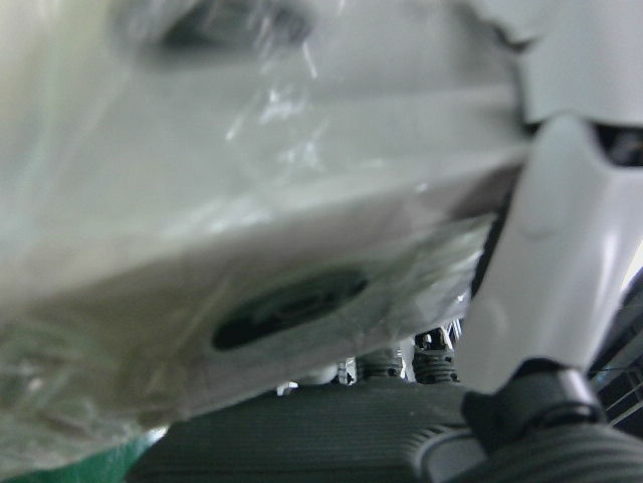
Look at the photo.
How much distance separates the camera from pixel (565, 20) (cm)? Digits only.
14.8

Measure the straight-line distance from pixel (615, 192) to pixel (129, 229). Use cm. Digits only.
15.0

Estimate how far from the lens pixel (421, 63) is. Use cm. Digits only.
18.4

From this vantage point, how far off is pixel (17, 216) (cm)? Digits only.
14.3

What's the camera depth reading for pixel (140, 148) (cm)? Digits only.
15.7

